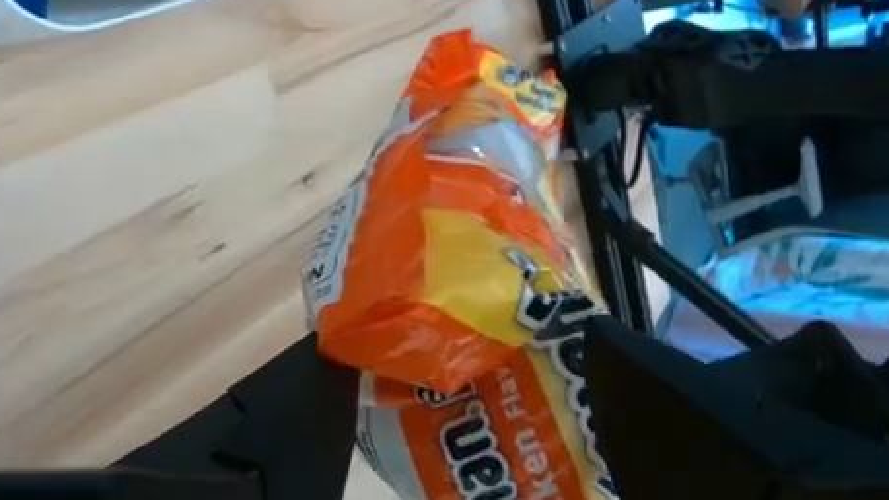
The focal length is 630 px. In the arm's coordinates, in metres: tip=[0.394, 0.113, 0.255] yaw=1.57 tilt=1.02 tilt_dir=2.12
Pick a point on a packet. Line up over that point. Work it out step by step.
Packet: pixel (450, 294)
Going straight down, the gripper lands at: (472, 346)
Offset right in the picture ≈ -0.018 m
Offset up in the picture ≈ 0.008 m
Picture right, in the arm's axes = (cos(yaw), sin(yaw)) = (cos(1.57), sin(1.57)) = (0.001, 1.000)
Picture up, in the arm's axes = (-sin(yaw), cos(yaw)) = (-1.000, 0.001)
Move = offset right × picture right + offset up × picture up = -0.018 × (0.001, 1.000) + 0.008 × (-1.000, 0.001) = (-0.008, -0.018) m
Target = tip + move = (0.394, 0.113) + (-0.008, -0.018) = (0.386, 0.095) m
Length of the move = √((-0.008)² + (-0.018)²) = 0.01970 m
Lined up to begin with (within 0.02 m)? 0.01970 < 0.02, so yes
